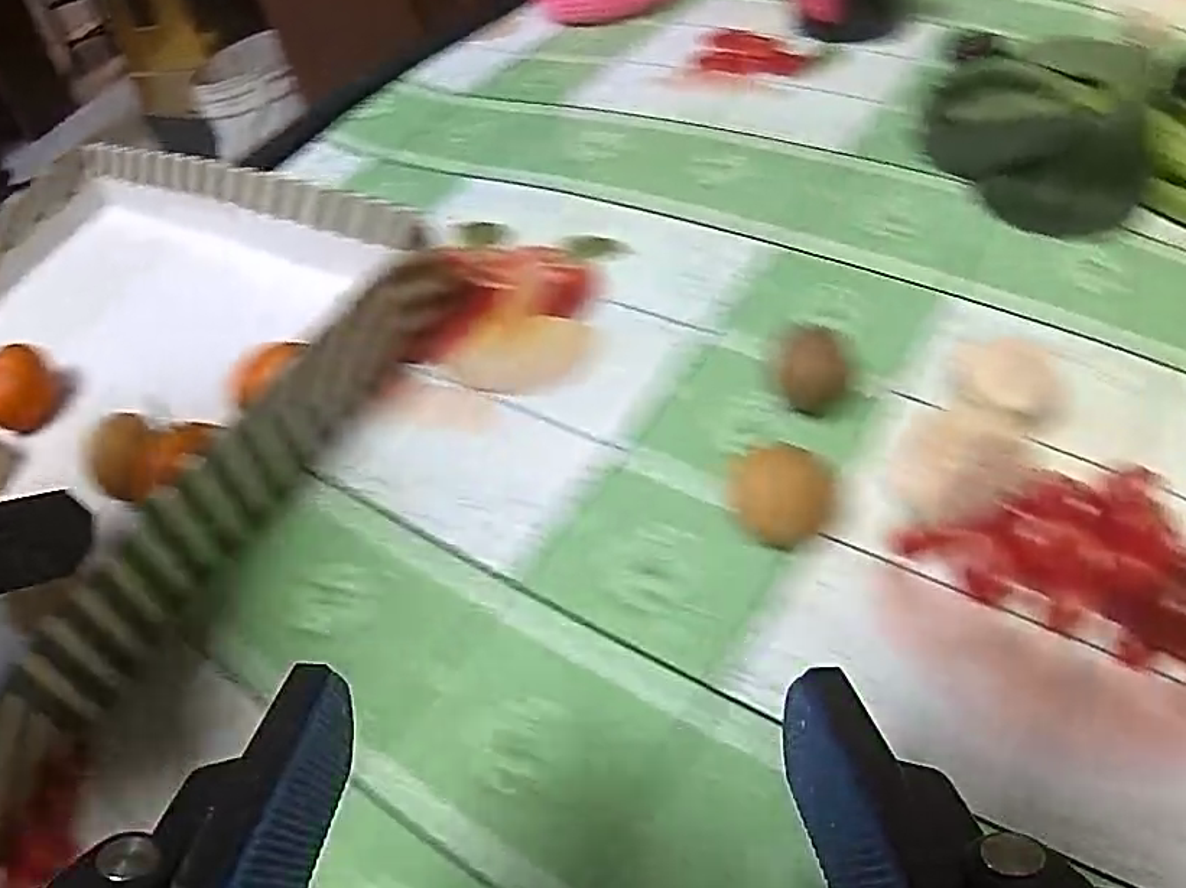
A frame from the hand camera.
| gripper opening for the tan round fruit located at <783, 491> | 2.4 cm. |
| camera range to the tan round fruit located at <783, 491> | 19.1 cm. |
